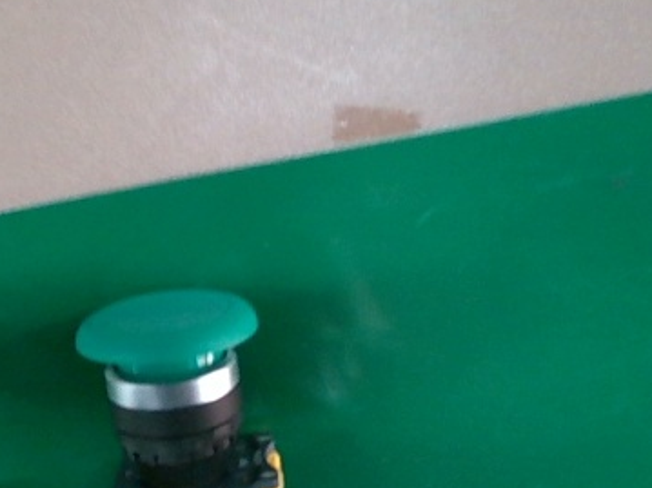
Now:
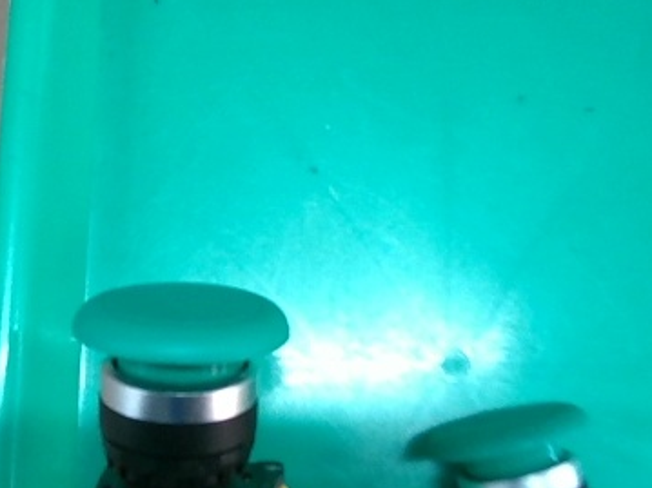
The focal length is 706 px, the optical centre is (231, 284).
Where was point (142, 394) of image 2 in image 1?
moved
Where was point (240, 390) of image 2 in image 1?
moved
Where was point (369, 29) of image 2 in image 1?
out of view
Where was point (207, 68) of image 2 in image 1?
out of view
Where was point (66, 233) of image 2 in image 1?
out of view
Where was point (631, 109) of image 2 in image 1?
out of view
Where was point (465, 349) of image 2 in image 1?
out of view
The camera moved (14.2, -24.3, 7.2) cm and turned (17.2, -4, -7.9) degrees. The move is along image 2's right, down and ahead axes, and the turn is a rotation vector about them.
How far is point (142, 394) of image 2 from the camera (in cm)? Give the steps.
In image 1: it moved, so can't triangulate
Depth by eye ≈ 12.0 cm
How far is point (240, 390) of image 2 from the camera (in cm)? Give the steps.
In image 1: it moved, so can't triangulate
Depth by eye ≈ 12.4 cm
